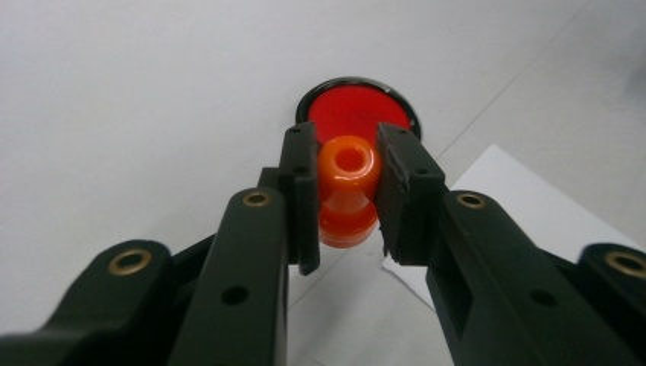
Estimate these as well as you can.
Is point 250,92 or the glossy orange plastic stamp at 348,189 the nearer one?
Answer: the glossy orange plastic stamp at 348,189
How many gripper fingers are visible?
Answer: There are two gripper fingers visible.
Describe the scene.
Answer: A dark two-fingered gripper holds a glossy, rounded plastic object above a pale surface. Behind it is a round red item with a black rim. A white sheet that looks like paper lies to the right.
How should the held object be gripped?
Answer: Firmly but gently, by its sides.
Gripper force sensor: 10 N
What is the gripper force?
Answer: 10 N
